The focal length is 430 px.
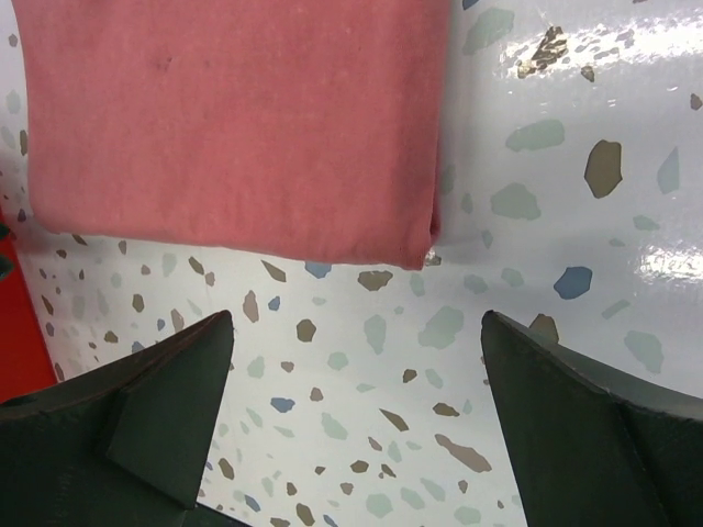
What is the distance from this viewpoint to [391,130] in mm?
169

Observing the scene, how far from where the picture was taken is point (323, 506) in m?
0.287

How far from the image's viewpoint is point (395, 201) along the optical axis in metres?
0.173

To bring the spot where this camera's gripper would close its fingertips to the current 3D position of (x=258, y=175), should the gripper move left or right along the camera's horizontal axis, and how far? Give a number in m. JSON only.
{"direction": "left", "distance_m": 0.046}

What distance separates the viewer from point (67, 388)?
8.2 centimetres

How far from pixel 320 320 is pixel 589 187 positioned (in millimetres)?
146

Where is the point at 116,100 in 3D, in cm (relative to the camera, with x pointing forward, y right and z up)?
(23.5, -13.4, 9.4)

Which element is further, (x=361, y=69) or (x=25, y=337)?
(x=25, y=337)

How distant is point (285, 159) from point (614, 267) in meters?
0.143

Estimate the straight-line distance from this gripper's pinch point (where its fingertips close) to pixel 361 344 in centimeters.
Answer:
8.5

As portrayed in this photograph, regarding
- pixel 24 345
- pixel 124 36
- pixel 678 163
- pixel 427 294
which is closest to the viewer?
pixel 678 163

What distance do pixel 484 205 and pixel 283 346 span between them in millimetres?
144

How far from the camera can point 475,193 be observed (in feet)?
0.594

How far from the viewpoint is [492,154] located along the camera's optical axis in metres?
0.173

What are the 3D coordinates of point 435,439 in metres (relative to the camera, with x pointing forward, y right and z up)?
(0.228, 0.040, -0.090)

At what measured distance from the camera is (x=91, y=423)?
71mm

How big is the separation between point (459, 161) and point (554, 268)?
58 millimetres

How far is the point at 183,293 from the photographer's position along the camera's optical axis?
284 millimetres

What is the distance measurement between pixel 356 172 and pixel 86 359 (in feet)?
1.068

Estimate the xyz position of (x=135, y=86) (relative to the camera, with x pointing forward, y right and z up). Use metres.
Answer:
(0.228, -0.120, 0.098)

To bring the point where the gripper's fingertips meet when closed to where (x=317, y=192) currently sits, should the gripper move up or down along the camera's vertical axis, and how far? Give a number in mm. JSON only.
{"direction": "up", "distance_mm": 51}

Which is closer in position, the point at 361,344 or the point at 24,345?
the point at 361,344

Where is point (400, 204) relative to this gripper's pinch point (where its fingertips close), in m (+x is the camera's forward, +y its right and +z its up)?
(0.024, 0.017, 0.044)

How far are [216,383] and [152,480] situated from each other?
0.136 feet

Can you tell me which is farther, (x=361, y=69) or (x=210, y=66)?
(x=210, y=66)

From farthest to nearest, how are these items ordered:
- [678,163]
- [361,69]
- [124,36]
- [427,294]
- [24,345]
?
[24,345]
[124,36]
[427,294]
[361,69]
[678,163]

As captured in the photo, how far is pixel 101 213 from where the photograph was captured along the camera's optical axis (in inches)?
9.91
